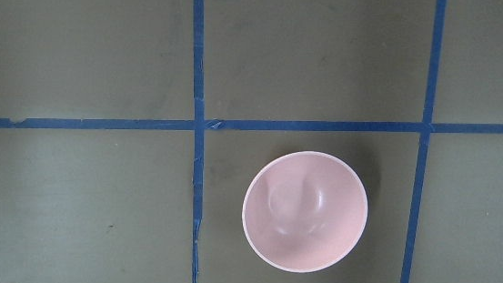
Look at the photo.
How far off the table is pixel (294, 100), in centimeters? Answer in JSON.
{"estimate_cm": 0.0}

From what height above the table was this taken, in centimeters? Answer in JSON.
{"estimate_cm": 43.9}

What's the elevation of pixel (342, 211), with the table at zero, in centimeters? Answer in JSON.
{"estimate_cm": 3.0}

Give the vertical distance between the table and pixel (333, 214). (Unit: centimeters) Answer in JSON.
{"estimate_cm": 2.2}

